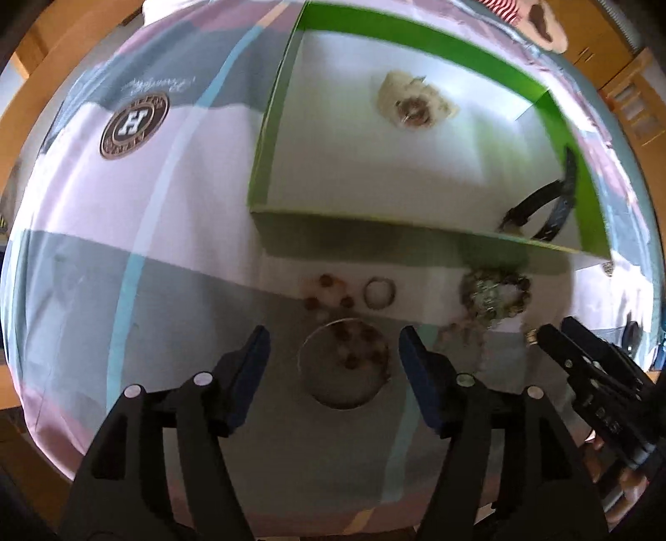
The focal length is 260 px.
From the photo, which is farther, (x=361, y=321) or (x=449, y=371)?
(x=361, y=321)

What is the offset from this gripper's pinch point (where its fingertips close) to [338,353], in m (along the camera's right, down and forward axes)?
(0.004, 0.020, 0.020)

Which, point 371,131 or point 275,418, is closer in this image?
point 275,418

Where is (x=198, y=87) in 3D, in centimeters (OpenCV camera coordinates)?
(-12.6, -16.7, 17.4)

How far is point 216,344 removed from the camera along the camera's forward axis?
0.461 ft

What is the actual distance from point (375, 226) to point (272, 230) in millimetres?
43

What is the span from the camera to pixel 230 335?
14.3cm

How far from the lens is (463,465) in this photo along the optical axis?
0.041 meters

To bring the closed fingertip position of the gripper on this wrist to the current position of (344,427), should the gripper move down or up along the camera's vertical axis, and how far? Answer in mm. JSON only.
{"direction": "down", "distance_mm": 70}

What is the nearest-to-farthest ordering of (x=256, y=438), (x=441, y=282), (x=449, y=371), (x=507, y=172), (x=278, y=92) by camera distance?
(x=449, y=371) → (x=278, y=92) → (x=256, y=438) → (x=441, y=282) → (x=507, y=172)

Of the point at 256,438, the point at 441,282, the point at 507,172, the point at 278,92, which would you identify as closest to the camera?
the point at 278,92

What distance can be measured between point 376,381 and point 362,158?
0.511ft

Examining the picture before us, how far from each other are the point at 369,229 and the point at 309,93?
0.162 m

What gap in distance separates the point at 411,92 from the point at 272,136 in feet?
0.388

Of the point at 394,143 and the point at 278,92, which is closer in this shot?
the point at 278,92

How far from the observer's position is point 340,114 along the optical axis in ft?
0.604

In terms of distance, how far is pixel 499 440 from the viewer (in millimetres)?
150

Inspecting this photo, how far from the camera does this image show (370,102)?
19.2 cm

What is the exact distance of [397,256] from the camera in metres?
0.143

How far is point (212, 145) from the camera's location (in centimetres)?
16.4

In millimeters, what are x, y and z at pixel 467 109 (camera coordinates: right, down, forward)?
(146, -169, 213)

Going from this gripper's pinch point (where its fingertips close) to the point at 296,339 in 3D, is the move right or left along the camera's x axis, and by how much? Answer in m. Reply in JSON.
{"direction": "left", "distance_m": 0.022}

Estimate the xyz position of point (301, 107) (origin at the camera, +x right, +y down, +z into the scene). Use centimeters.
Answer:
(-2.6, -12.9, 18.0)

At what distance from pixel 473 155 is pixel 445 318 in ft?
0.505

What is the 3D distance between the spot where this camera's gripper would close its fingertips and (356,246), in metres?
0.046

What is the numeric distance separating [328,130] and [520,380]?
267 millimetres

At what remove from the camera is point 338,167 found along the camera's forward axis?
17.4 centimetres
